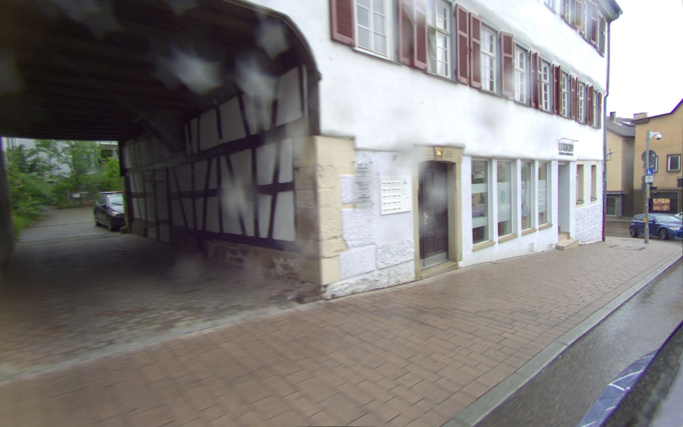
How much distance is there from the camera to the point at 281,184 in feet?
19.7

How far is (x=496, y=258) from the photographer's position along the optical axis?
891cm

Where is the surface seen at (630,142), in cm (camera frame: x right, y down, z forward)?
(3093, -675, 3714)

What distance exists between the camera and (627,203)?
121 ft

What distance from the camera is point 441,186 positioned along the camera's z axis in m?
7.63

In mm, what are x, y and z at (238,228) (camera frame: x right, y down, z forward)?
(-2008, 386, 7228)

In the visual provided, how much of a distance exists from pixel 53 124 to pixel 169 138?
11.7 feet

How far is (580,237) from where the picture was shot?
45.2 feet

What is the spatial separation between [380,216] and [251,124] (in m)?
2.92

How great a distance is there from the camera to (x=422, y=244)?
23.5 ft

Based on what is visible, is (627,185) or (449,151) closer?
(449,151)

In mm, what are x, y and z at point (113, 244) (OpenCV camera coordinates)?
(-6893, 1048, 10903)

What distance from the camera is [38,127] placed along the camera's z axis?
33.5ft

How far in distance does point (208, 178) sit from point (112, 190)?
11633mm

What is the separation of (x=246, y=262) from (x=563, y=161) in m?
11.7

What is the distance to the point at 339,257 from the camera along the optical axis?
5357mm

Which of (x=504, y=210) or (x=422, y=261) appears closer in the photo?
(x=422, y=261)

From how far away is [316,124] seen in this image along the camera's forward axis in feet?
16.5

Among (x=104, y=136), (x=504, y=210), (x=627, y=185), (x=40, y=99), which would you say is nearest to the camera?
(x=40, y=99)

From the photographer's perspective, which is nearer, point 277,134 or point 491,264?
point 277,134

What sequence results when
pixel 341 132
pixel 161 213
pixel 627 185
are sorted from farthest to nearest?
pixel 627 185, pixel 161 213, pixel 341 132

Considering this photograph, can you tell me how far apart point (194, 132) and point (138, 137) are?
5.09 meters

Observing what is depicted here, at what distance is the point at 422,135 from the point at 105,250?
8.92 meters
